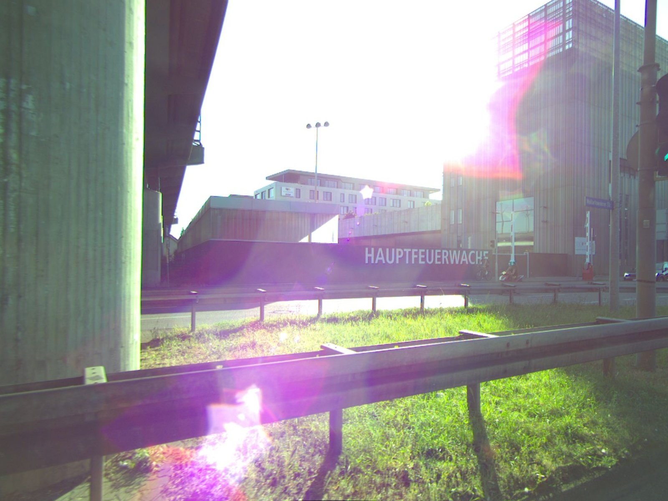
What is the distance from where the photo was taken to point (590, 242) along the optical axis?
34675 mm

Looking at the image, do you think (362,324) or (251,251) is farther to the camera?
(251,251)

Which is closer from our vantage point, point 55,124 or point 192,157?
point 55,124

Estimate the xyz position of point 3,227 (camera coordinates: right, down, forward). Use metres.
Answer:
(-1.81, -0.12, 2.28)

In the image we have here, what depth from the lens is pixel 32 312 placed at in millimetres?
2349

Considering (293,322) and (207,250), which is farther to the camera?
(207,250)

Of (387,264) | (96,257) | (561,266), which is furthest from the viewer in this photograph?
(561,266)

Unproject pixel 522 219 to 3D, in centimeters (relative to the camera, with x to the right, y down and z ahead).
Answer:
(2293, -361, 4988)

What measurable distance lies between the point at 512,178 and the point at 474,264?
56.9ft

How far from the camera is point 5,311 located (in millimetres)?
2270

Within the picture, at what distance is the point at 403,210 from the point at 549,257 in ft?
85.7

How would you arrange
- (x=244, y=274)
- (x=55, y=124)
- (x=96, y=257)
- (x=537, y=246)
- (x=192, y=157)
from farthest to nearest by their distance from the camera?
(x=537, y=246)
(x=244, y=274)
(x=192, y=157)
(x=96, y=257)
(x=55, y=124)

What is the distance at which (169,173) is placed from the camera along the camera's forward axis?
976 inches

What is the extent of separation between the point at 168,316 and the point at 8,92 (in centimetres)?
963

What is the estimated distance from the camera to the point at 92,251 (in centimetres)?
260

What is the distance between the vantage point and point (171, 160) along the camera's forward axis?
21915 millimetres

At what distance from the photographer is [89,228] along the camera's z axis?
2.58 m

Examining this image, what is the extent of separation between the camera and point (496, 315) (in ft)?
28.4

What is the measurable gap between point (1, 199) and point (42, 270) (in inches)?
16.6

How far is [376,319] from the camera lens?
8088mm

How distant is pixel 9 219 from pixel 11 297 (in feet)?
1.37

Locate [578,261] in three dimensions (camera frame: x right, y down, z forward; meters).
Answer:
(24.37, 1.04, 40.65)

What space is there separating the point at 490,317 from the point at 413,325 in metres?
1.84
